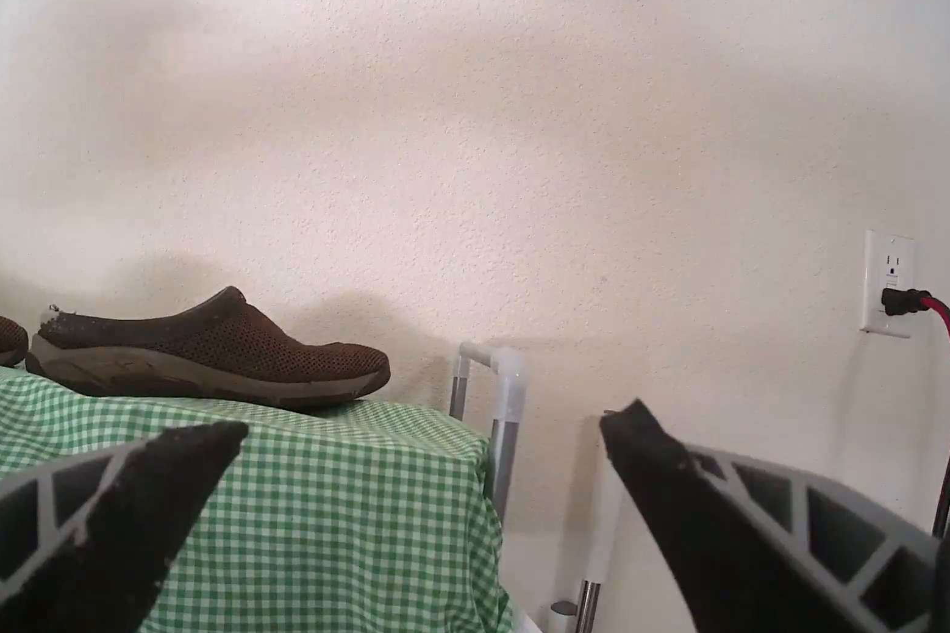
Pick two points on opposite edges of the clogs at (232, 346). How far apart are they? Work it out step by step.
Real span ≈ 25.2 cm
Endpoints: (36, 331), (387, 358)
Apparent span = √((387 − 36)² + (358 − 331)²) = 352 px
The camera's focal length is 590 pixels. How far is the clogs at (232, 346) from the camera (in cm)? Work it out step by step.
Distance = focal length × real span / apparent span = 590 × 25.2 / 352 = 42.2 cm
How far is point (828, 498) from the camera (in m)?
0.075
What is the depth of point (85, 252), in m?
0.604
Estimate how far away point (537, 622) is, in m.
0.556
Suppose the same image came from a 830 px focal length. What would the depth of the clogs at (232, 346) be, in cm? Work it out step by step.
Distance = focal length × real span / apparent span = 830 × 25.2 / 352 = 59.4 cm
